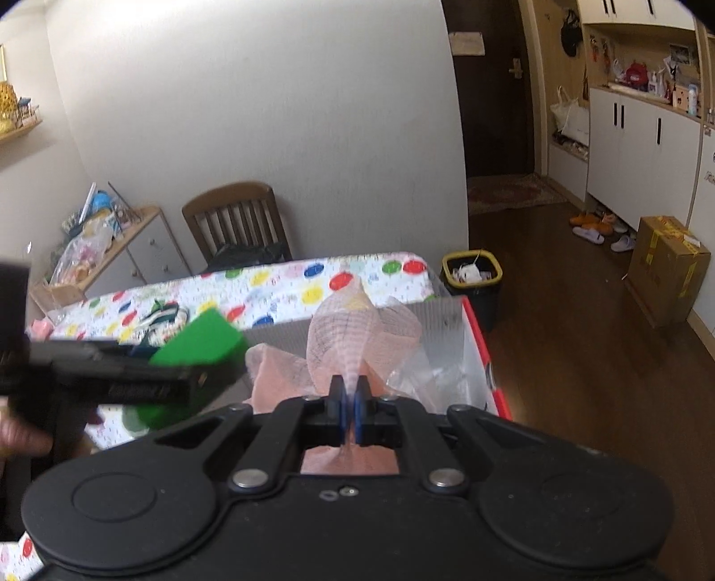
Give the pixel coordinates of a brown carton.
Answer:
[666, 268]

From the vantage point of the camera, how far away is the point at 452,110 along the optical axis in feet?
3.296

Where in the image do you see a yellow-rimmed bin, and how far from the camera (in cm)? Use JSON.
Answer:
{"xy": [473, 277], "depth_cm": 126.7}

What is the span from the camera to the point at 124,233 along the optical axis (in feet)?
3.573

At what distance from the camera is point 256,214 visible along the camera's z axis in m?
1.235

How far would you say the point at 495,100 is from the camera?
2.178 m

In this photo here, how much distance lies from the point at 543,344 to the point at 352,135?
3.672ft

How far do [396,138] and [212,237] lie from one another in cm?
85.7

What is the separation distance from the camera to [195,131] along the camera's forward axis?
1.051m

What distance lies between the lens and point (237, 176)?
117.7cm

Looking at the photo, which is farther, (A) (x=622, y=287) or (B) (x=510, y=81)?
(B) (x=510, y=81)

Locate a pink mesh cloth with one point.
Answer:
(358,334)

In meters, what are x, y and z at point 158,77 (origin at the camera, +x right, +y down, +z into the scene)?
(-0.733, -0.870, 0.888)

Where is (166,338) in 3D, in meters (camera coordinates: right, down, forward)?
(-0.310, 0.055, 0.500)

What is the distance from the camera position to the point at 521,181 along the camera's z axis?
2475 mm

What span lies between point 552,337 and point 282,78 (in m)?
1.465

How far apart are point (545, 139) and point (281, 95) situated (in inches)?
92.47

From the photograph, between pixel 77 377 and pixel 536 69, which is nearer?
pixel 77 377

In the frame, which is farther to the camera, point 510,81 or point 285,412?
point 510,81

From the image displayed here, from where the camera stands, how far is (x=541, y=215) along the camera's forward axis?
2.015 metres
